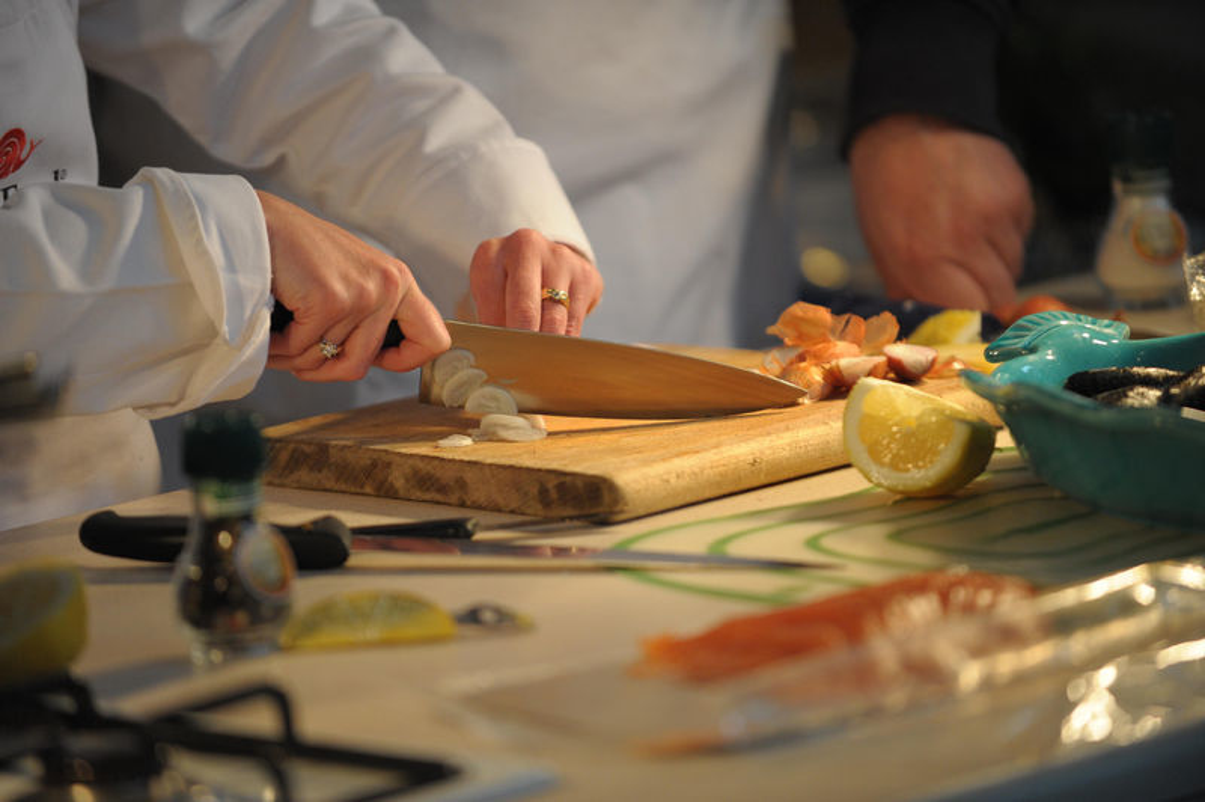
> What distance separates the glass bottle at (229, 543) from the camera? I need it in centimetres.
91.4 cm.
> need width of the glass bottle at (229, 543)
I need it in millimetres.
44 mm.
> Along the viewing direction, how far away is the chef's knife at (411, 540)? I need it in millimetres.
1101 mm.
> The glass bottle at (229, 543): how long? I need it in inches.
4.2 in.
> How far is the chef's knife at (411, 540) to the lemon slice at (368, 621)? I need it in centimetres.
16.1 cm.
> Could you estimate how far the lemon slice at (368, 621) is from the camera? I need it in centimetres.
94.2 cm.
